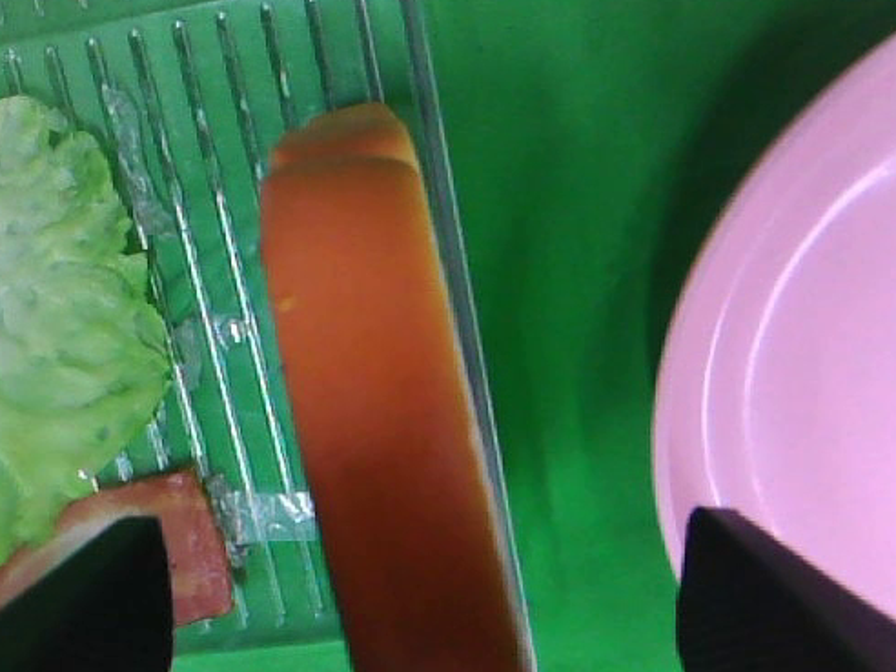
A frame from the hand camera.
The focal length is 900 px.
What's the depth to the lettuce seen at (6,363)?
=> 22.2 centimetres
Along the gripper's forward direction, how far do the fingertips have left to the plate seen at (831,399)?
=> 9.8 centimetres
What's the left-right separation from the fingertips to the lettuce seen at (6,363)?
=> left by 10.0 centimetres
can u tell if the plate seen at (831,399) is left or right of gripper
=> right
